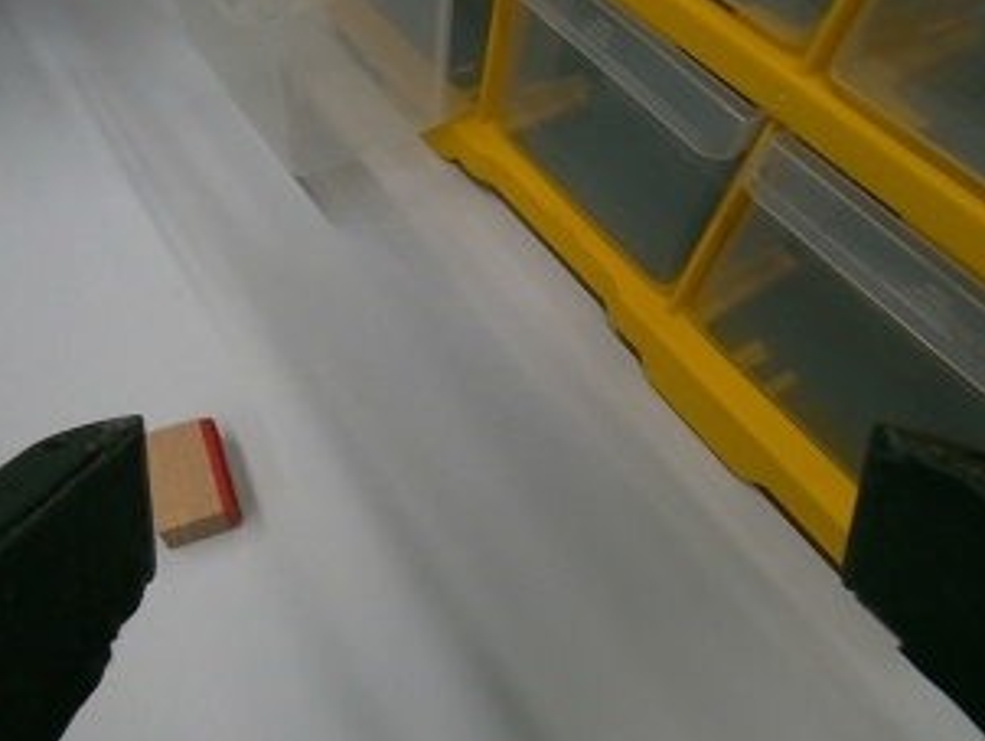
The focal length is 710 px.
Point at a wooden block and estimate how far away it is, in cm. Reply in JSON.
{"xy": [190, 474], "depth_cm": 22.3}
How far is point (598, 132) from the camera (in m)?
0.256
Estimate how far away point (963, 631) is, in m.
0.067
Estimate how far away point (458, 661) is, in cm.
21.1
